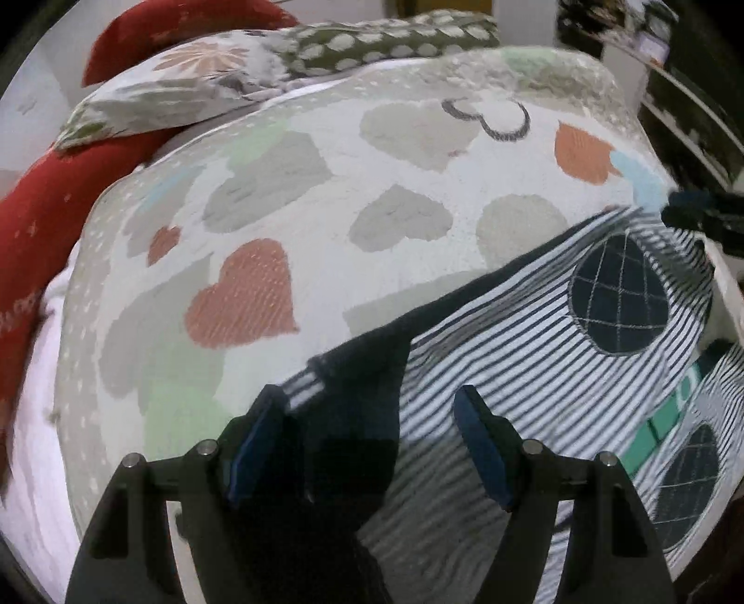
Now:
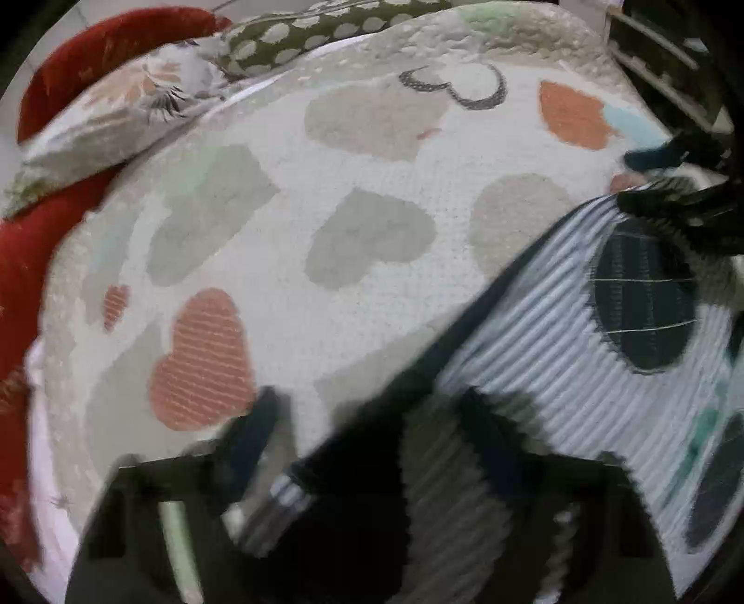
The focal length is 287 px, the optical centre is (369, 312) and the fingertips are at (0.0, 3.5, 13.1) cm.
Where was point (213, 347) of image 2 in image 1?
[259, 283]
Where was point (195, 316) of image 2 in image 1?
[245, 258]
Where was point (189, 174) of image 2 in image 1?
[252, 147]
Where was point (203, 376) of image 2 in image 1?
[245, 304]
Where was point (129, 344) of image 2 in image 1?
[172, 275]
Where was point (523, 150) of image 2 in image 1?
[532, 176]
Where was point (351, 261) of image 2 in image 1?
[386, 233]
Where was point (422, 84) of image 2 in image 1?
[460, 112]
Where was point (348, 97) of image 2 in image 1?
[398, 113]
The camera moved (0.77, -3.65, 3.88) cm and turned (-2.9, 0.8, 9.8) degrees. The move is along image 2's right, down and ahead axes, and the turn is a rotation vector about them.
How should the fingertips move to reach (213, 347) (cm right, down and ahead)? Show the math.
In image 1: (259, 283)
Lens distortion: too large to triangulate
Depth ~ 14.4 cm
Right of the camera ~ -8.8 cm
Down from the camera ~ 2.0 cm
From the fingertips = (right, down, depth) - fingertips = (-8.8, 2.0, 14.4) - (0.0, 3.5, 13.1) = (-8.8, -1.5, 1.3) cm
If I closed now, would that point be between the fingertips? no
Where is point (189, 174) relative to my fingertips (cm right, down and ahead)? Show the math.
In image 1: (252, 147)
Lens distortion: too large to triangulate
Depth ~ 20.4 cm
Right of the camera ~ -16.7 cm
Down from the camera ~ -12.8 cm
From the fingertips = (right, down, depth) - fingertips = (-16.7, -12.8, 20.4) - (0.0, 3.5, 13.1) = (-16.7, -16.3, 7.3) cm
If I closed now, would that point be between the fingertips? no
